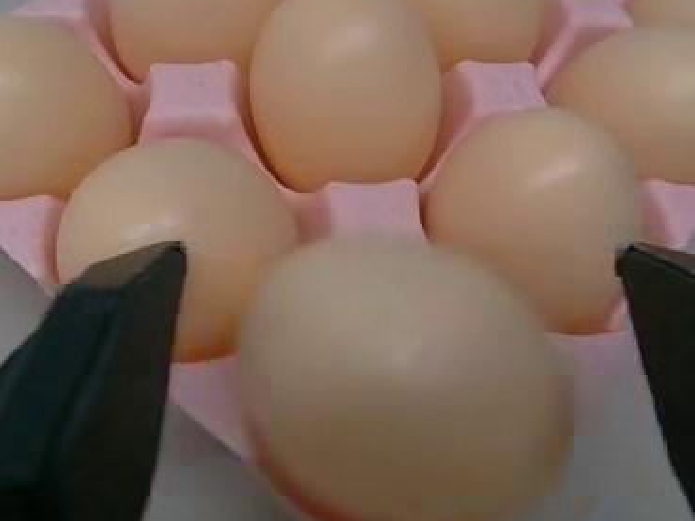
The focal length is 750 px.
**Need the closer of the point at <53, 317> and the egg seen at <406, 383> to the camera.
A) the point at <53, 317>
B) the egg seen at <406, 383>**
A

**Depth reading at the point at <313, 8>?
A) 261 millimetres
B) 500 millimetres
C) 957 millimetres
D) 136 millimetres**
D

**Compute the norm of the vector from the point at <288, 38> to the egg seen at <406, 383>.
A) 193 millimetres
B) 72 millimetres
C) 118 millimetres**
B

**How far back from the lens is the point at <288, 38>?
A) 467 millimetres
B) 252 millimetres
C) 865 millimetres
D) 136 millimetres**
D

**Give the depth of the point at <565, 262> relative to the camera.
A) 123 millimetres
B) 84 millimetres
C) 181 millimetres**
A

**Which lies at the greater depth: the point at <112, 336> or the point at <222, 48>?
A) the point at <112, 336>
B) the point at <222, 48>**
B

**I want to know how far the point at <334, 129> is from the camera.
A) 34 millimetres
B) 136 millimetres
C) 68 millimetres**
B

